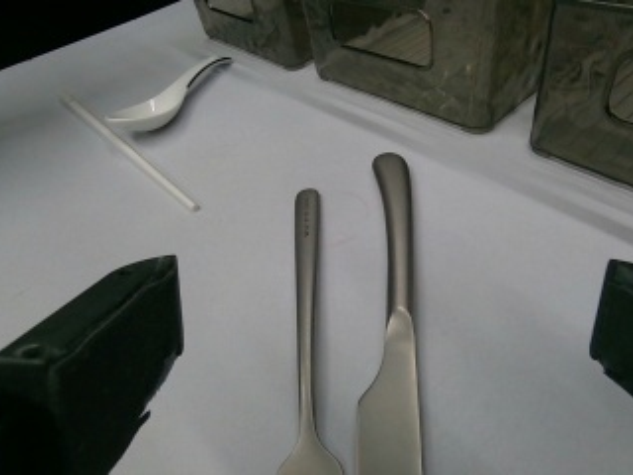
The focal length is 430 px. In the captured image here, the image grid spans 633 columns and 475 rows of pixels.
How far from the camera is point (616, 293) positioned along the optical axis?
7.8 cm

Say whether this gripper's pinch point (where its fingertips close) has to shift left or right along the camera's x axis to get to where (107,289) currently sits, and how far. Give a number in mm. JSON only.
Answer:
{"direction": "left", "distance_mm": 50}

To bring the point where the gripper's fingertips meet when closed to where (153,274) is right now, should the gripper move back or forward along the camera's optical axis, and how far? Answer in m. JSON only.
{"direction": "back", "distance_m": 0.034}

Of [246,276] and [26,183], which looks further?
[26,183]

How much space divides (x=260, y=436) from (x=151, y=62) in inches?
15.05

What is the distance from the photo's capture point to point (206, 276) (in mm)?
212

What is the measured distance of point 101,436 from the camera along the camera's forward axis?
0.064 m

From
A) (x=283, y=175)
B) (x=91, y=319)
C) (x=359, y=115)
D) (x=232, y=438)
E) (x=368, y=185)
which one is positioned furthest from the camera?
(x=359, y=115)

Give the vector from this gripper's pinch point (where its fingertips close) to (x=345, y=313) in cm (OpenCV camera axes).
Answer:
(-0.3, 2.3, 6.7)

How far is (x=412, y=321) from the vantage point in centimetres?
16.8

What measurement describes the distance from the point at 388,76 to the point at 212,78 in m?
0.168

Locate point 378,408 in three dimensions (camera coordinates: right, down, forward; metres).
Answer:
(0.022, 0.060, 0.148)

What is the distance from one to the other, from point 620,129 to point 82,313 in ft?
0.697

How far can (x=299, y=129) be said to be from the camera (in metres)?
0.282

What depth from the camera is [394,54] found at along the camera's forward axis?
27.1 cm

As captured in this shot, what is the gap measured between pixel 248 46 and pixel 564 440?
0.363 metres

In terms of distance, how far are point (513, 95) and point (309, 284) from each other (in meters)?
0.161

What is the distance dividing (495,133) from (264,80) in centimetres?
18.9

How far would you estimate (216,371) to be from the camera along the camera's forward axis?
175 millimetres

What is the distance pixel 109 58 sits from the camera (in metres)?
0.451

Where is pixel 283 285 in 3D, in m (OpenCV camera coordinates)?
(-0.014, 0.022, 0.196)

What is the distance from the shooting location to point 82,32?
56.0 centimetres

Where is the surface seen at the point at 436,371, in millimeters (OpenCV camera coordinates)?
(44, 49, 153)

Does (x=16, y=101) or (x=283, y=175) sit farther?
(x=16, y=101)

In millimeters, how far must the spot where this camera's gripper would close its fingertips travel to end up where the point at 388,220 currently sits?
98

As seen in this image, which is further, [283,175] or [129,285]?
[283,175]

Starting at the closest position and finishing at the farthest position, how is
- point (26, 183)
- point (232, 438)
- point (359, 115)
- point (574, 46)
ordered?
1. point (232, 438)
2. point (574, 46)
3. point (359, 115)
4. point (26, 183)
